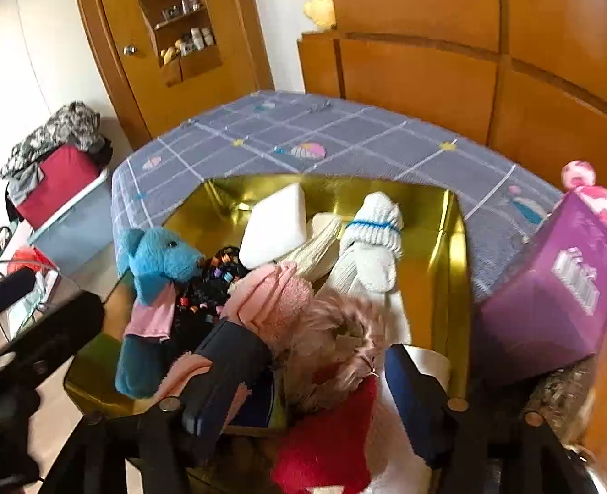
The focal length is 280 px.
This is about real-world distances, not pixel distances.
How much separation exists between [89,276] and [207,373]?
5.234ft

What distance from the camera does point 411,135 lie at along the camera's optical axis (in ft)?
1.365

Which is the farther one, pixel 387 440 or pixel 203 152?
pixel 203 152

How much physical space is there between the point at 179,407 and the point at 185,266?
0.162m

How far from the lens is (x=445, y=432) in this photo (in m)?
0.060

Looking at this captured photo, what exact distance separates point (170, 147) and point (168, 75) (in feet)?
4.061

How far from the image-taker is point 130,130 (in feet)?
4.579

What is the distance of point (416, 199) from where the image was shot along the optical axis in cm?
24.5

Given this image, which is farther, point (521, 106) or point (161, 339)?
point (521, 106)

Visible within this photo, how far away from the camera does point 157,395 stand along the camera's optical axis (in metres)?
0.119

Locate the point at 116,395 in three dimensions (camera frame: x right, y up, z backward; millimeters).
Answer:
(-173, -129, -188)

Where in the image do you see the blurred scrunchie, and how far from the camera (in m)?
[341, 342], 0.186 m

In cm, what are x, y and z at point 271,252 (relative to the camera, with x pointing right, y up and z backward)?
(-2.6, -0.5, -22.7)

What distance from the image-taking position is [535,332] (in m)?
0.104

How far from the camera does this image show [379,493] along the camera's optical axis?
0.108 meters

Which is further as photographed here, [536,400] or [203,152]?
[203,152]

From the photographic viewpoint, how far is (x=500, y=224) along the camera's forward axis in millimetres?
250

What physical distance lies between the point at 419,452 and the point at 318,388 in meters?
0.097
